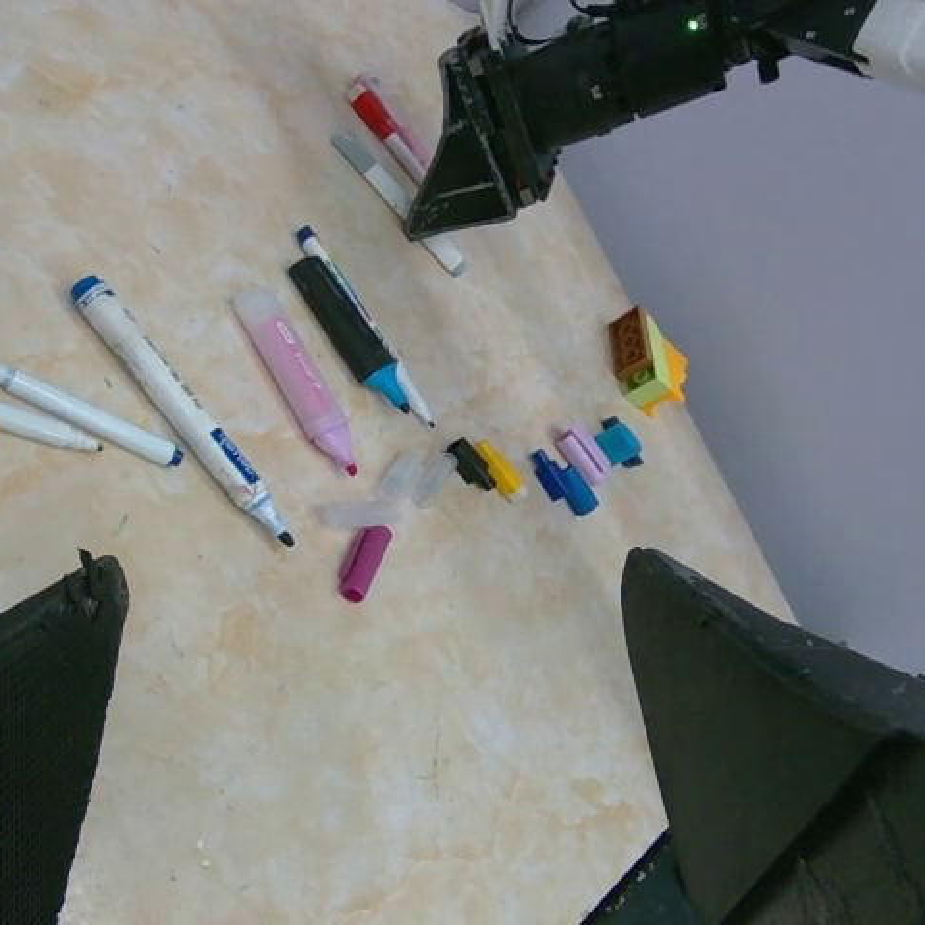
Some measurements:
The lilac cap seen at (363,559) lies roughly 23.3 centimeters from the fingertips.
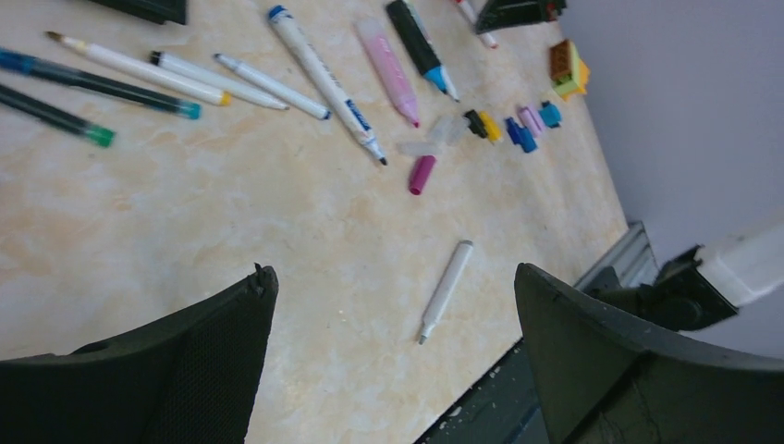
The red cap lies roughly 21.3 centimeters from the fingertips.
